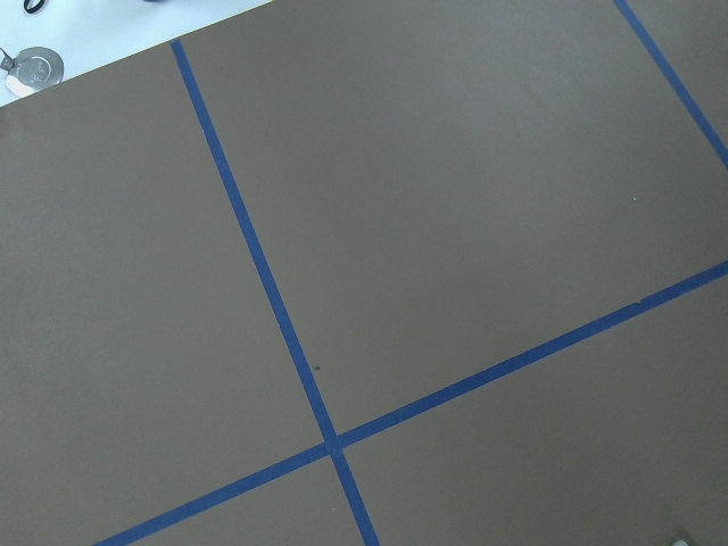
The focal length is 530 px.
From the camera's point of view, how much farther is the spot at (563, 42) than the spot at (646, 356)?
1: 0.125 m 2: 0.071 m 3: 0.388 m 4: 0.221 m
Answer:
2
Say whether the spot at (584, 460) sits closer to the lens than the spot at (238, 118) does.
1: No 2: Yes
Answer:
2
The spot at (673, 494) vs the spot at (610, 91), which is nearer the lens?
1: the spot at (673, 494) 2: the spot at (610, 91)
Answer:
1
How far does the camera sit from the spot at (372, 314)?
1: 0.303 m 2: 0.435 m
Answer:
2
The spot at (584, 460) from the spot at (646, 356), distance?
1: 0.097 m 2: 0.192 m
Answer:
1
